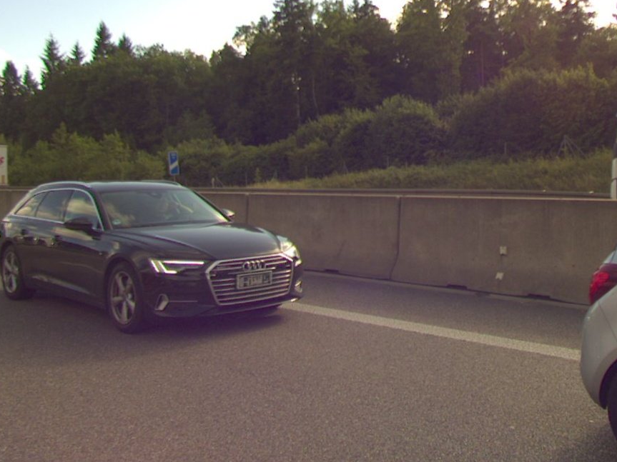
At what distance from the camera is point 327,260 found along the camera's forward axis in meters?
11.0

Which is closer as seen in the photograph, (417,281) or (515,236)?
(515,236)

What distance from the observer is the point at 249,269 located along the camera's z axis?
6.89 meters

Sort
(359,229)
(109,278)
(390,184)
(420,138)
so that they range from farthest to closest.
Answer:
(420,138) > (390,184) > (359,229) > (109,278)

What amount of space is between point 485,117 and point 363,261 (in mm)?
33658

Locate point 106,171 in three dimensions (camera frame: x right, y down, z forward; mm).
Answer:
(-16623, -4873, 61394)

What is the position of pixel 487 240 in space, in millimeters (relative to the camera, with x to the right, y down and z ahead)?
(2280, 132, 8943)

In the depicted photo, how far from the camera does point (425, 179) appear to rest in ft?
120

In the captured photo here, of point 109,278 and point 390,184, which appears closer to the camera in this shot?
point 109,278

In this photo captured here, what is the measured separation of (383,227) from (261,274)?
3.52m

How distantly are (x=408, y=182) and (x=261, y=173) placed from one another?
24.2m

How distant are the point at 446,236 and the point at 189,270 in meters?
4.04

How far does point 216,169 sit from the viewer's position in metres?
66.8

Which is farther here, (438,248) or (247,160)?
(247,160)

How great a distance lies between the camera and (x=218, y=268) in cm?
673

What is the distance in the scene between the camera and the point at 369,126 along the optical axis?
5201 cm

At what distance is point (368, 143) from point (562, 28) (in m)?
25.3

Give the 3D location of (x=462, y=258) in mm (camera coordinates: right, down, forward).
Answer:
(2023, 355, 9228)

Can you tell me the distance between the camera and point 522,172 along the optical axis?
33.2 metres

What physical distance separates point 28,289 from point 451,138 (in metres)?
40.0

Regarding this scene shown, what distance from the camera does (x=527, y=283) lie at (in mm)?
8424

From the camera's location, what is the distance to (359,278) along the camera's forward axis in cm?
1046

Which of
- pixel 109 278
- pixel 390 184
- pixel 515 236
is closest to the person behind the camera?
pixel 109 278
